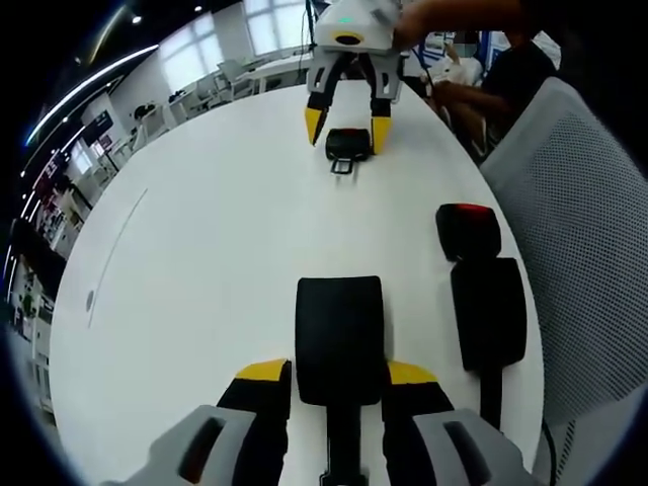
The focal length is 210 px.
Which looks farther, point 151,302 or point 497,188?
point 497,188

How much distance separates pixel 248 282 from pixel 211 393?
97mm

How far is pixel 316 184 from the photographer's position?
0.213 m

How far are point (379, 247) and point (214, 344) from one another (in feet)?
0.503

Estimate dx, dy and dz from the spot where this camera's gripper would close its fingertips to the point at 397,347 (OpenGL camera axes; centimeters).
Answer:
(3.9, -0.1, -1.5)

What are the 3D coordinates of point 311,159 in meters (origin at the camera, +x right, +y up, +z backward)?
(-0.026, 0.118, -0.238)

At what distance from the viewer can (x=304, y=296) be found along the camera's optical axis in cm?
12.3

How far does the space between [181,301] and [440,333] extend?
0.714ft

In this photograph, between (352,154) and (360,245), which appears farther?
(352,154)

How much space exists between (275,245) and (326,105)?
17.6cm

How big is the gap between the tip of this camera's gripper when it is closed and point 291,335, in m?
0.042

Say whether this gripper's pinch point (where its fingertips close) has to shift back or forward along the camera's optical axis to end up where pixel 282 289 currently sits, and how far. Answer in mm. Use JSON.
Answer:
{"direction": "forward", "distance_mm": 44}

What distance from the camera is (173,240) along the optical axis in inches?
7.82

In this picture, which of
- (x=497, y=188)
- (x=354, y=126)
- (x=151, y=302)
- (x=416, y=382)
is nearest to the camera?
(x=416, y=382)

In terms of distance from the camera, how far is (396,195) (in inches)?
7.75

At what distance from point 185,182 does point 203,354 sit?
0.834 ft

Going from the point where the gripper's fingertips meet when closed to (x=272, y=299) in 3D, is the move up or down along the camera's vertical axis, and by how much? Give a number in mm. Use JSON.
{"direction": "up", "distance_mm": 28}

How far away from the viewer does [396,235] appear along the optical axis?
0.174 metres

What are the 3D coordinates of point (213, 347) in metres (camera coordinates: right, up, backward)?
(-0.094, -0.070, -0.139)

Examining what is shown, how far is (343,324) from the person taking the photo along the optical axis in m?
0.113

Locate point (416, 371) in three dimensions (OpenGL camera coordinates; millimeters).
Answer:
(39, -53, -86)

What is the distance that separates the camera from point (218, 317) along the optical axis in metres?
0.151

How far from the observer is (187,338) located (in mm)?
143

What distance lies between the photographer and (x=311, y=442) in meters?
0.102

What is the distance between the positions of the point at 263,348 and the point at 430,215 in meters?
0.180

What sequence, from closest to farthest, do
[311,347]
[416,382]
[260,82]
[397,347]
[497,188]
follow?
[416,382] < [311,347] < [397,347] < [497,188] < [260,82]

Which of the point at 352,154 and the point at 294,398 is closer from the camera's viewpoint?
the point at 294,398
